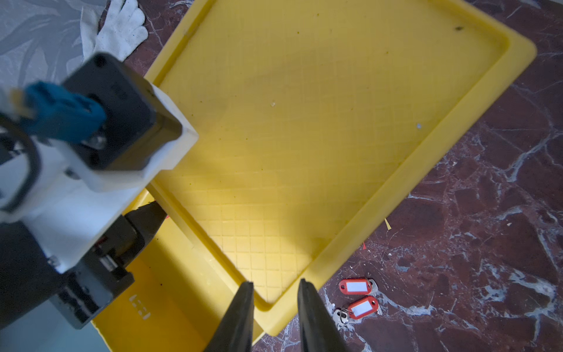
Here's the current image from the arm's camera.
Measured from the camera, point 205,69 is 14.0 cm away.
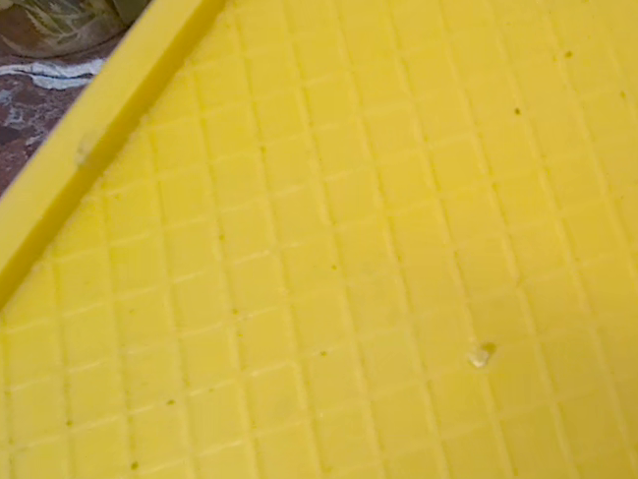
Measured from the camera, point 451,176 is 12.9 cm away.
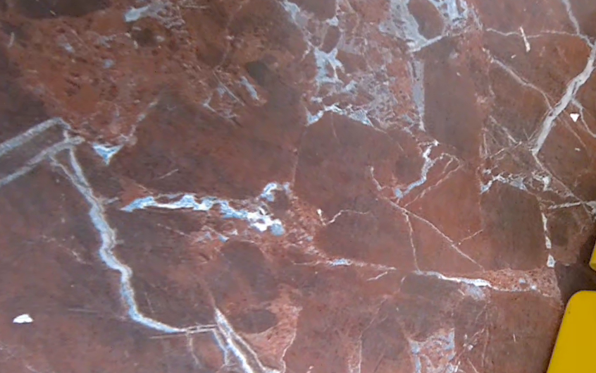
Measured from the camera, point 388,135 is 21.5 cm away.
